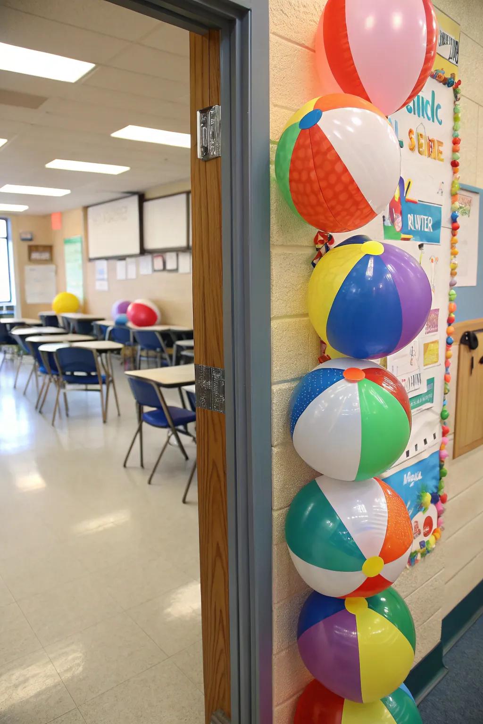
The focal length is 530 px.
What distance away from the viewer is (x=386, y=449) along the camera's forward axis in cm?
118

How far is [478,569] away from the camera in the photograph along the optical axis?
8.16 ft

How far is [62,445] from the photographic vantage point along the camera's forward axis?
4.80m

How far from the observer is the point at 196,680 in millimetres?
2035

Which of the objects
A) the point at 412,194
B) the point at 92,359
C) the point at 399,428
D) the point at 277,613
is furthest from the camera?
the point at 92,359

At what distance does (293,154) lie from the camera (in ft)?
3.66

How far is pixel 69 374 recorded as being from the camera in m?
5.95

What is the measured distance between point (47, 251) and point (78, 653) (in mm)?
11083

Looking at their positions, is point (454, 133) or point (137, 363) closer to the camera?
point (454, 133)

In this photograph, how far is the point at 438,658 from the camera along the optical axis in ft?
6.82

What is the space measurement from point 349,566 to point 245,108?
109 centimetres

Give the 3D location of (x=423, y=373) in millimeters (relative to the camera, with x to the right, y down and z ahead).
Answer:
(629, 40, 1812)

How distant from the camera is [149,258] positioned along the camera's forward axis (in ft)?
28.8

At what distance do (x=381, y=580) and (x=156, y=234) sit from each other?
309 inches

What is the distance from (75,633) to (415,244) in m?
2.10

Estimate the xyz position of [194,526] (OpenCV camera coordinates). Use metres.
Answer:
(-0.29, 1.02, 3.23)

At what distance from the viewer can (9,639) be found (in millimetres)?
2244

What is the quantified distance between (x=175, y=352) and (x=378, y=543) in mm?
5633

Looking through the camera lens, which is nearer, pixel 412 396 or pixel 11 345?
pixel 412 396

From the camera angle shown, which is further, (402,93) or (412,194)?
(412,194)

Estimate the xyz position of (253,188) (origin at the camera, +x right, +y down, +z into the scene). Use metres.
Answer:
(0.03, -0.41, 1.23)

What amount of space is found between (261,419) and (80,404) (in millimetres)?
5380

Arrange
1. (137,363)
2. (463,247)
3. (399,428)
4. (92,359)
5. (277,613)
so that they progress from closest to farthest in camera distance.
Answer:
1. (399,428)
2. (277,613)
3. (463,247)
4. (92,359)
5. (137,363)
